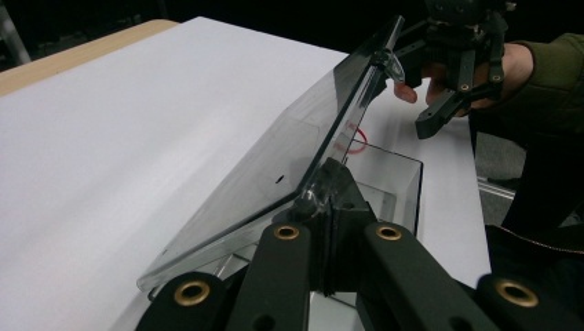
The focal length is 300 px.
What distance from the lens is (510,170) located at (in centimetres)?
133.3

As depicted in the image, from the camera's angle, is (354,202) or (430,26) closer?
(354,202)

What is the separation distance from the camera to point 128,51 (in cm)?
43.2

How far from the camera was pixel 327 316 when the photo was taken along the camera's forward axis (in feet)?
0.63

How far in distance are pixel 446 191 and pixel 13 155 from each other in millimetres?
402

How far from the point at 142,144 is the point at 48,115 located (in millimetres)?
114

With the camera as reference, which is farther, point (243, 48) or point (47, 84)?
point (243, 48)

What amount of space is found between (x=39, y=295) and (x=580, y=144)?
503 millimetres

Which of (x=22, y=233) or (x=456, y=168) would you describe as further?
(x=456, y=168)

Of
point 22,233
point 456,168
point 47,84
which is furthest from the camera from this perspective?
point 47,84

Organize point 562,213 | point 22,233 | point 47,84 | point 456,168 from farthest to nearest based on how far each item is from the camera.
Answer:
point 562,213
point 47,84
point 456,168
point 22,233

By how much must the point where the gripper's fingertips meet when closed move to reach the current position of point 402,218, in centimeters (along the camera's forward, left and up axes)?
(13.6, -8.3, -3.7)

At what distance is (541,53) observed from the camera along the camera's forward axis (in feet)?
0.93

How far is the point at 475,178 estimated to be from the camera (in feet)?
1.02

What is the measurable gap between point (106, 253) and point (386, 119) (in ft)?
1.05

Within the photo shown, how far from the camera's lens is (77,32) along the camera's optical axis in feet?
6.01

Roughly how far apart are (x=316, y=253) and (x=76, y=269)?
19.6 cm

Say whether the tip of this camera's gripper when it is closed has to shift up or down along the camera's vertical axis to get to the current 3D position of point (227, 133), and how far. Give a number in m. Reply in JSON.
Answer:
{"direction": "up", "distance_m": 0.042}

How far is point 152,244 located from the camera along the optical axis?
215mm

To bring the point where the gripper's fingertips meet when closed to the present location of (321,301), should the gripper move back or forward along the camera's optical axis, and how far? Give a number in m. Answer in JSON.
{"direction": "forward", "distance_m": 0.085}

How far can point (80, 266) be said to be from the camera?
0.20m

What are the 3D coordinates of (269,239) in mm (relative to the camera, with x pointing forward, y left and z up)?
(67, 5, -16)

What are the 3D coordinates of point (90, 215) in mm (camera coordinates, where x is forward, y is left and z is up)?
(226, 154, -38)

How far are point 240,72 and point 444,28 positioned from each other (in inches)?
10.26

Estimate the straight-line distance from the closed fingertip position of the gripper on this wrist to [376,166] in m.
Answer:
0.17

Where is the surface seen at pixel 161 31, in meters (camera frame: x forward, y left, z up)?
(0.538, 0.236, 0.244)

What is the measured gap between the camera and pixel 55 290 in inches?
7.29
